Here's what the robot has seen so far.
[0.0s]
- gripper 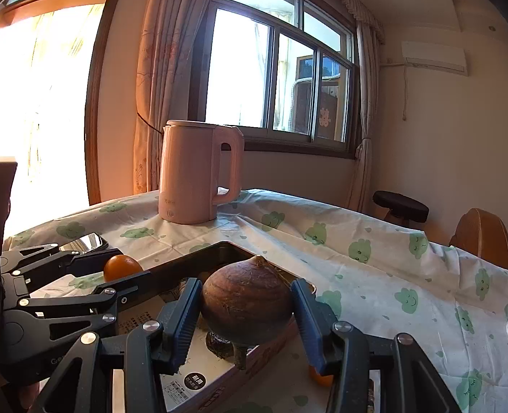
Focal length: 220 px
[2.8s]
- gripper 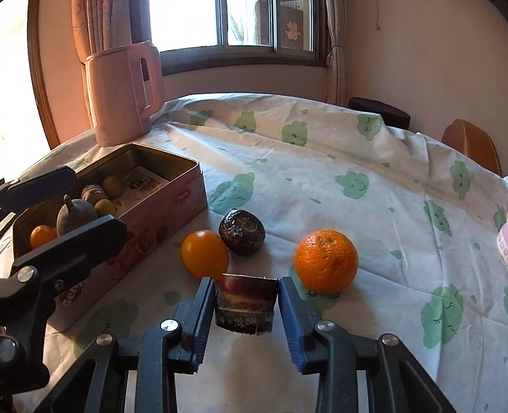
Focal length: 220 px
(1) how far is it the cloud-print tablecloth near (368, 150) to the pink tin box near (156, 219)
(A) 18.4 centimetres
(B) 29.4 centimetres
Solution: (B)
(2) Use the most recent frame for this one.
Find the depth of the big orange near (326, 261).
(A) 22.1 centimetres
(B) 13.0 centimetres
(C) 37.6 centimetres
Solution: (B)
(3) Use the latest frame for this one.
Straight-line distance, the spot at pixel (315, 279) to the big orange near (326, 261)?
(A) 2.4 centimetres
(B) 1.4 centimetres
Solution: (B)
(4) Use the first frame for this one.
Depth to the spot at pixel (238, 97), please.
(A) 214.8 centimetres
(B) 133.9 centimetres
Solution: (B)
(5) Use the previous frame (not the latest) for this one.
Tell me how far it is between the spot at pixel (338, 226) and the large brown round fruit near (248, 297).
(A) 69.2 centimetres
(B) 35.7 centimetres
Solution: (B)
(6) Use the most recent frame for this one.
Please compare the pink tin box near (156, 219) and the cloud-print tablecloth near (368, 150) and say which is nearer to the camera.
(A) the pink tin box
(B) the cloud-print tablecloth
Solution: (A)
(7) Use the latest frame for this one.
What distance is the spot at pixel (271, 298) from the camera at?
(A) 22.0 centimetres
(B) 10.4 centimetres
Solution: (B)
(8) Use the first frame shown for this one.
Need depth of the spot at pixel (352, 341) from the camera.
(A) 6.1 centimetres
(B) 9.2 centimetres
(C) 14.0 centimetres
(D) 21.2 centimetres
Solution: (A)
